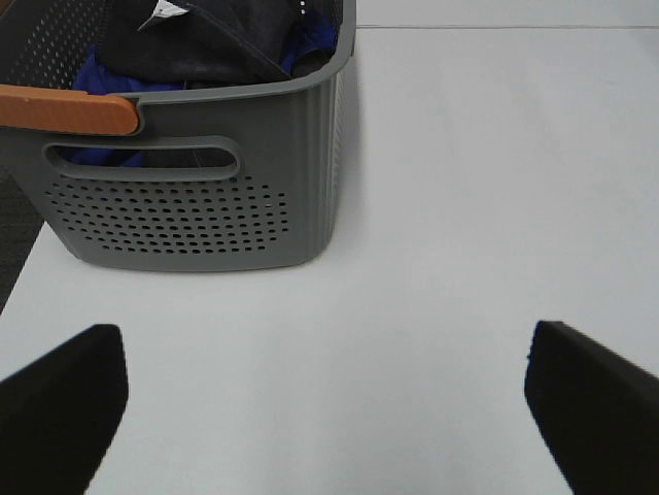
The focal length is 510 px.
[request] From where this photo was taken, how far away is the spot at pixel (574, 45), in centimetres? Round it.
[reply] 67
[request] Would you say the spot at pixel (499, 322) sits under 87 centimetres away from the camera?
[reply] yes
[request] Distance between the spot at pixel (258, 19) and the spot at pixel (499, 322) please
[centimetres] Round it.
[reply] 35
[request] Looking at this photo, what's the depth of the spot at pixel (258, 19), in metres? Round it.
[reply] 0.49
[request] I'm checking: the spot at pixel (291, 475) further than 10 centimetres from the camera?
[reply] yes
